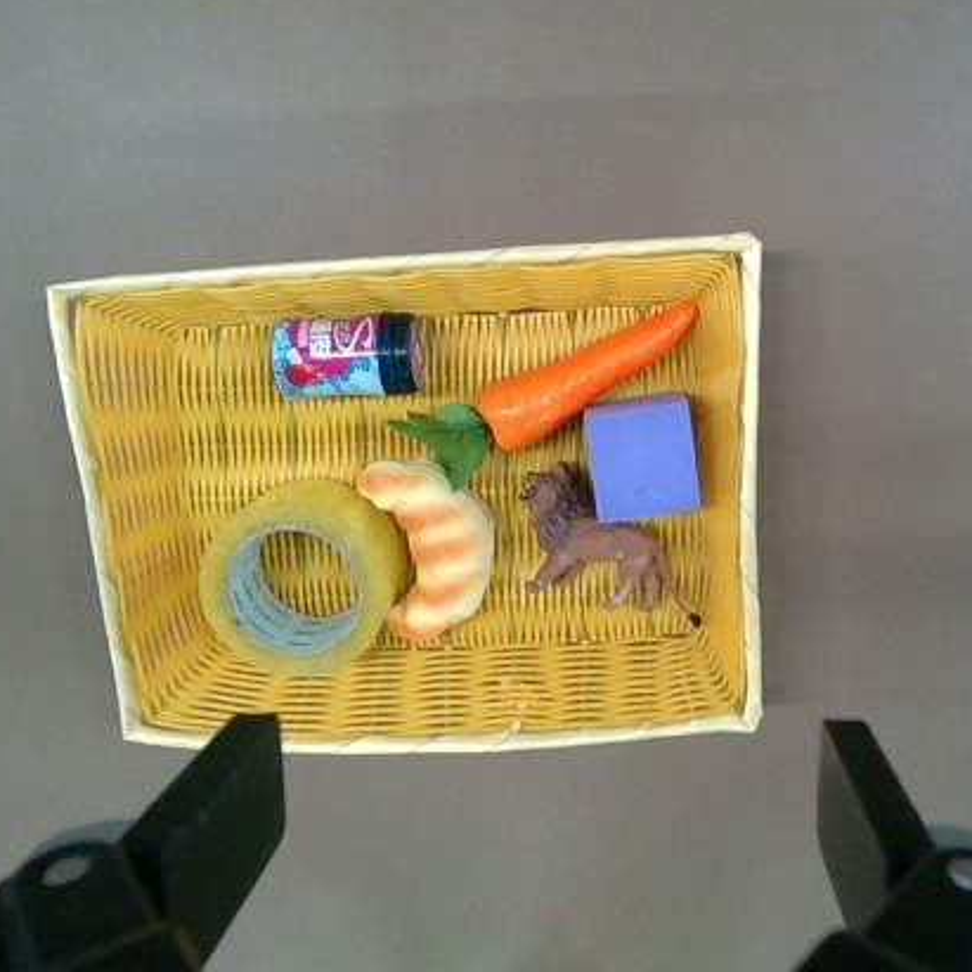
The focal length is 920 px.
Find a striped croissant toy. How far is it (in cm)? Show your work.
Position in the image: (450, 523)
Opposite edges: (415, 463), (451, 624)
Size in the image = sqrt((451 - 415)**2 + (624 - 463)**2) = 165 px
Physical size ~ 10.2 cm
Distance = focal length * physical size / size in the image = 920 * 10.2 / 165 = 56.9 cm
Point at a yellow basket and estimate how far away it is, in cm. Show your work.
Position in the image: (180, 422)
Opposite edges: (90, 528), (753, 482)
Size in the image = sqrt((753 - 90)**2 + (528 - 482)**2) = 665 px
Physical size ~ 38.5 cm
Distance = focal length * physical size / size in the image = 920 * 38.5 / 665 = 53.3 cm
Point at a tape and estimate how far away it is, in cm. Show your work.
Position in the image: (292, 642)
Opposite edges: (242, 658), (362, 497)
Size in the image = sqrt((362 - 242)**2 + (658 - 497)**2) = 201 px
Physical size ~ 12.1 cm
Distance = focal length * physical size / size in the image = 920 * 12.1 / 201 = 55.4 cm
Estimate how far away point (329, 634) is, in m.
0.564
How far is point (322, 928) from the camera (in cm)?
64.3
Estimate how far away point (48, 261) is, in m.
0.556
